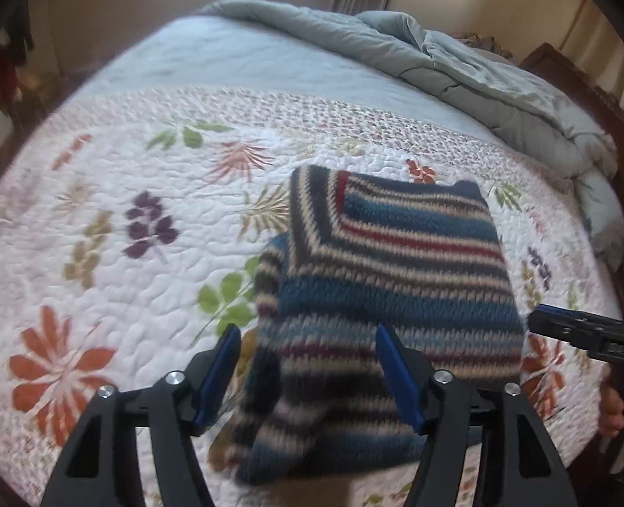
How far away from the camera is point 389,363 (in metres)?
0.10

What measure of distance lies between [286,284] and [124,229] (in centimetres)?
20.1

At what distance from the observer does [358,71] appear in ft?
1.98

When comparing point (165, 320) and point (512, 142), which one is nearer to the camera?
point (165, 320)

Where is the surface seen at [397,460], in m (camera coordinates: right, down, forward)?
(0.057, 0.137, 0.121)

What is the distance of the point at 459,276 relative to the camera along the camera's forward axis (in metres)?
0.18

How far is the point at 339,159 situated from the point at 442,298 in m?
0.25

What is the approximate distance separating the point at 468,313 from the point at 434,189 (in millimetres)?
141

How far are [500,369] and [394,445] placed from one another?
0.10 m

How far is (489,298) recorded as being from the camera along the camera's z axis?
0.531 feet

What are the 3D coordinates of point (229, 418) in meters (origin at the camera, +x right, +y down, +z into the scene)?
(-0.065, 0.129, 0.163)

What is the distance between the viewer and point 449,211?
0.22 m

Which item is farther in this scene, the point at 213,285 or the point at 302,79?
the point at 302,79

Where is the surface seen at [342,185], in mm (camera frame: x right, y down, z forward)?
(27, -61, 225)

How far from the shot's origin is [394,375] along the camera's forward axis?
0.09 metres

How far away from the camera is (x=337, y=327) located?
144mm

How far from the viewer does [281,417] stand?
11.4 cm

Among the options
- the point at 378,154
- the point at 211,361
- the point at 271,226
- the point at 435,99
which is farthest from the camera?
the point at 435,99

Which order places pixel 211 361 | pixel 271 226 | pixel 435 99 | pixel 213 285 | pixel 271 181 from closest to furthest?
pixel 211 361 → pixel 213 285 → pixel 271 226 → pixel 271 181 → pixel 435 99

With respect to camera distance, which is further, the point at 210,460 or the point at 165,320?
the point at 165,320

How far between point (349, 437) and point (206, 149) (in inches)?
13.99

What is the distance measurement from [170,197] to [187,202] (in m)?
0.02

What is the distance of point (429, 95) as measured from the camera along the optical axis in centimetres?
61.3
